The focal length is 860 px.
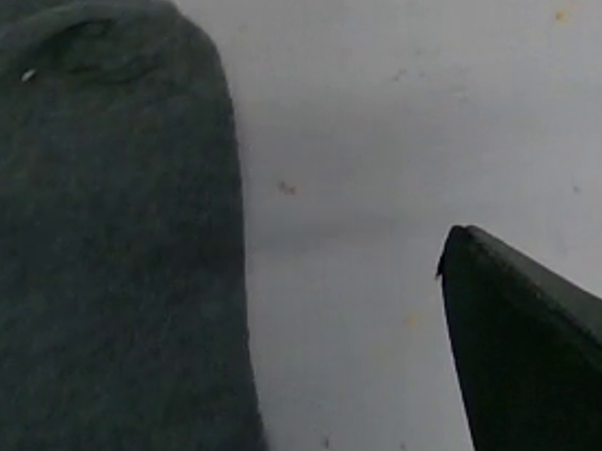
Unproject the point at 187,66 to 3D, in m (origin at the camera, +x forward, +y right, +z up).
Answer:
(0.217, -0.029, 0.041)

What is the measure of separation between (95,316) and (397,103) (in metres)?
0.106

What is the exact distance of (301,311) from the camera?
249mm

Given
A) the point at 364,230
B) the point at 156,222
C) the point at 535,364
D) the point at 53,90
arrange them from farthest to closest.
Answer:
1. the point at 364,230
2. the point at 156,222
3. the point at 53,90
4. the point at 535,364

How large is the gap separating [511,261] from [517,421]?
0.022 m

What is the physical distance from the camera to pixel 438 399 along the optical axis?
267 millimetres

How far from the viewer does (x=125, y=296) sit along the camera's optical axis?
8.93 inches

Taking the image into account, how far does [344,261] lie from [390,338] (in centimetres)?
2.7

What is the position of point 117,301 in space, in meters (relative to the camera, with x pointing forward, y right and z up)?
(0.226, -0.049, -0.020)

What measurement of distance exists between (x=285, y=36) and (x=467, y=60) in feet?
0.192

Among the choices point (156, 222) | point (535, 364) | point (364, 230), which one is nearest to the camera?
point (535, 364)

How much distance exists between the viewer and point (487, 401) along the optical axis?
129 mm

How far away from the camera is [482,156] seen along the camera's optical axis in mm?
266

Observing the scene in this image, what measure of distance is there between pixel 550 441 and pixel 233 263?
14.3cm

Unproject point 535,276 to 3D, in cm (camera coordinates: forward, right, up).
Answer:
(11.9, 3.1, -0.7)

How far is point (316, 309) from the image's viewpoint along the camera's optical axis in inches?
9.87

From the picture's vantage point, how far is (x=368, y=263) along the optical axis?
0.255 metres

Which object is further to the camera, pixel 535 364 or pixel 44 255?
pixel 44 255

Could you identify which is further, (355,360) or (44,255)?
(355,360)

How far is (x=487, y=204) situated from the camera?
0.267 meters

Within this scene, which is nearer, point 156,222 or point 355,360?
point 156,222

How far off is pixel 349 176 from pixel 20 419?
111 millimetres

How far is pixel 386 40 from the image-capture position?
0.251 metres
